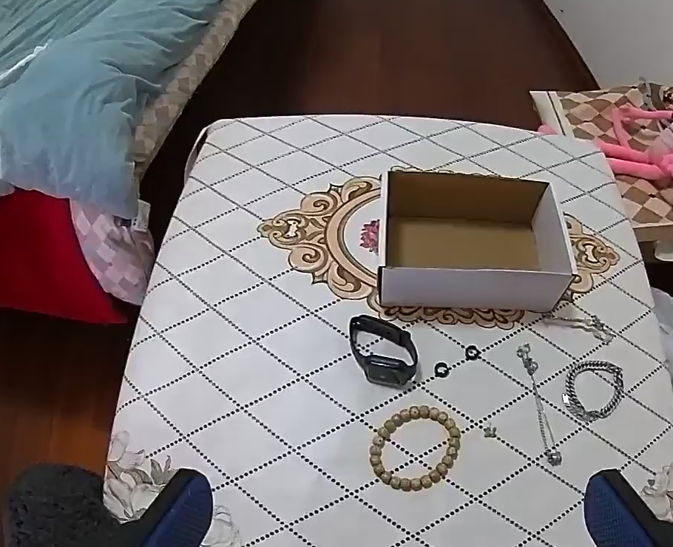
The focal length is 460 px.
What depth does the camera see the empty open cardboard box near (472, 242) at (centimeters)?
It's about 47.7cm away.
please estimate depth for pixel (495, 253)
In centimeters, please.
Its depth is about 46.8cm.
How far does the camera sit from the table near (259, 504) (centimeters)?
Approximately 34.7cm.
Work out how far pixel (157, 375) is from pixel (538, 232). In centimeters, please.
About 42.7cm, straight-line.
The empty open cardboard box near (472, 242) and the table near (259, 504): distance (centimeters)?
~34.0cm
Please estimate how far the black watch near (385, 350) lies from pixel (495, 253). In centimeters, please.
About 16.5cm, straight-line.
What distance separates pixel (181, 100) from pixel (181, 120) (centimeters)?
The distance is about 68.9cm.
